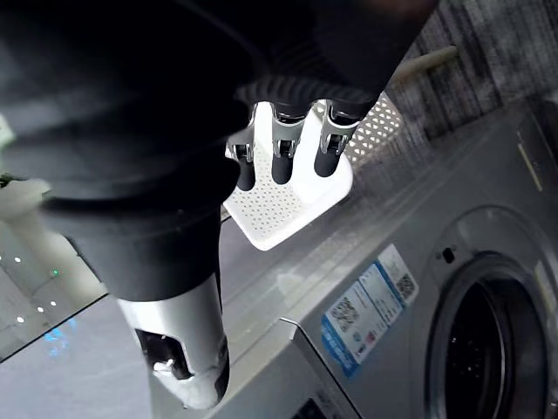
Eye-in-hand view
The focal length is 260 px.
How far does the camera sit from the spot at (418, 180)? 411 millimetres.
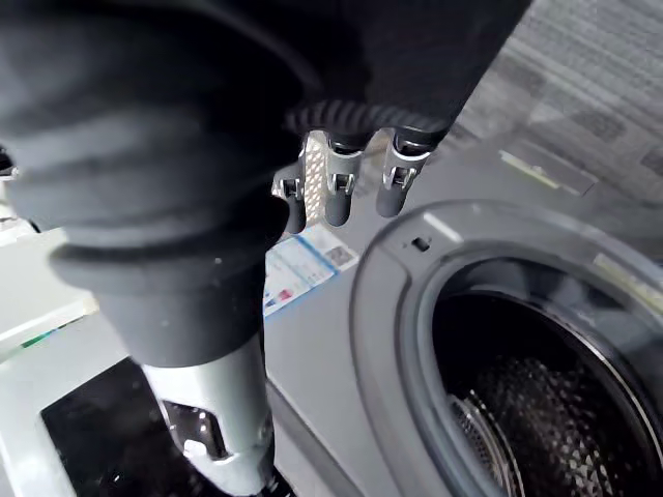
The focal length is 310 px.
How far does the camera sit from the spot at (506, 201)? 415 millimetres.
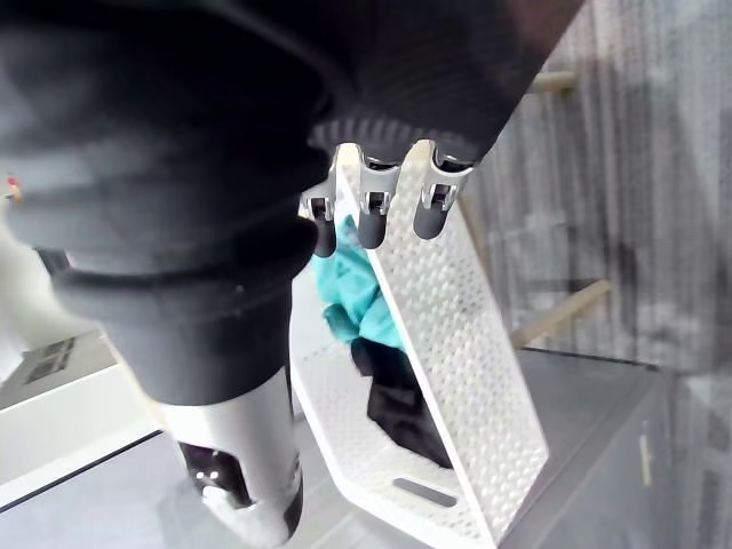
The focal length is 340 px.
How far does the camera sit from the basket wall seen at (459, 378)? 312 millimetres.
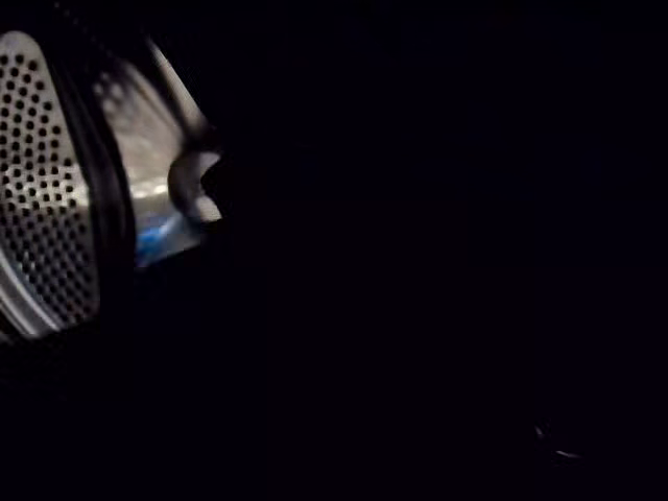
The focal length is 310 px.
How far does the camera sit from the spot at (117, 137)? 92 millimetres.
